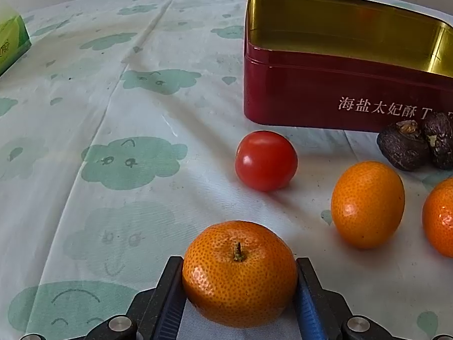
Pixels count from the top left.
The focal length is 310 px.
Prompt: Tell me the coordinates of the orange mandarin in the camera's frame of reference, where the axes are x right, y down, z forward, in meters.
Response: 0.000, 0.029, 0.096

